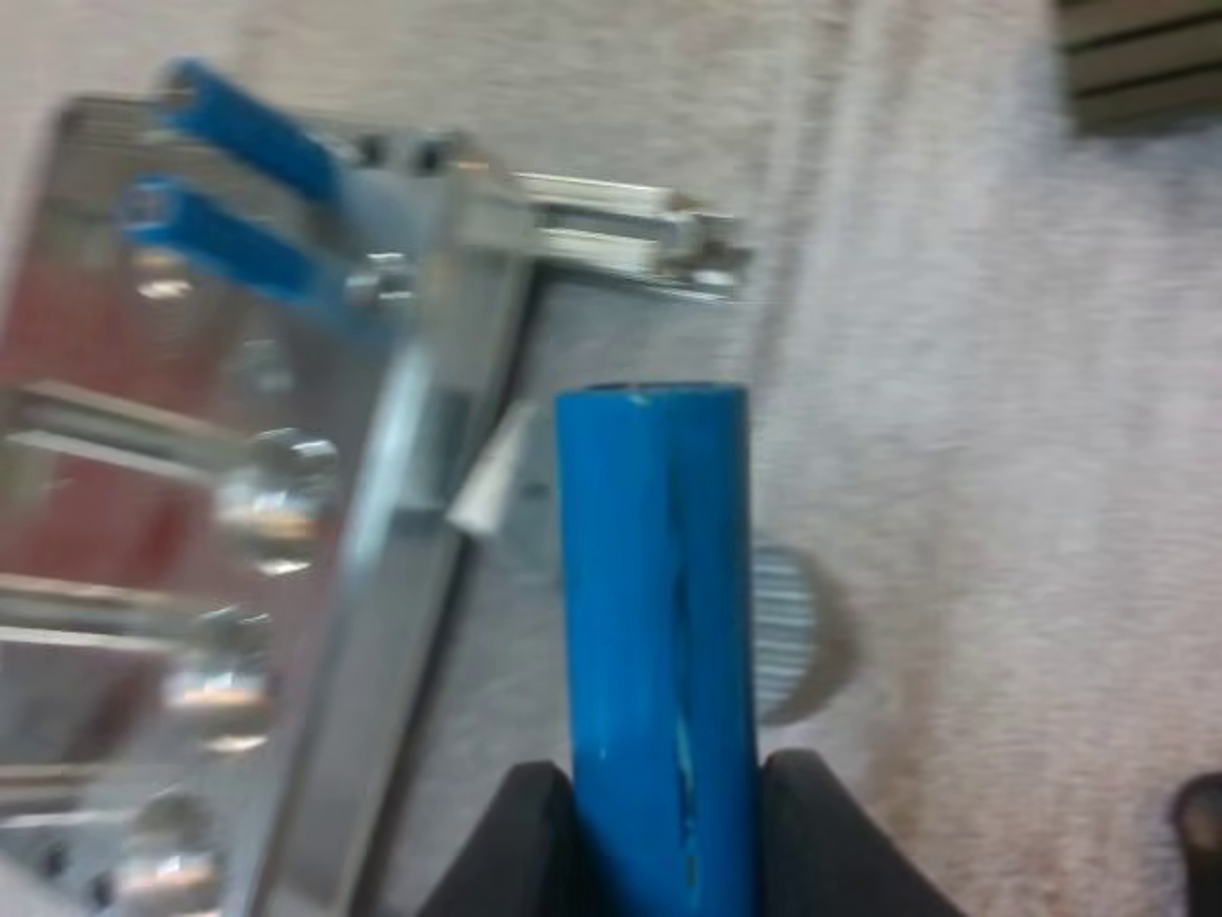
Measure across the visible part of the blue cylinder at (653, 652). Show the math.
Actual span ~ 1.5 cm
Endpoints: (567, 654), (748, 650)
Span in pixels = sqrt((748 - 567)**2 + (654 - 650)**2) = 181 px
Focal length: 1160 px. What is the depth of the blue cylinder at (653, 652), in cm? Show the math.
Depth = focal length * actual span / span in pixels = 1160 * 1.5 / 181 = 9.6 cm
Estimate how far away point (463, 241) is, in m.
0.313
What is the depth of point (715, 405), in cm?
9.0
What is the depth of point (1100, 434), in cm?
27.3
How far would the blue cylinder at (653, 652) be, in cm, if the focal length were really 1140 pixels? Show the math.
Depth = focal length * actual span / span in pixels = 1140 * 1.5 / 181 = 9.4 cm
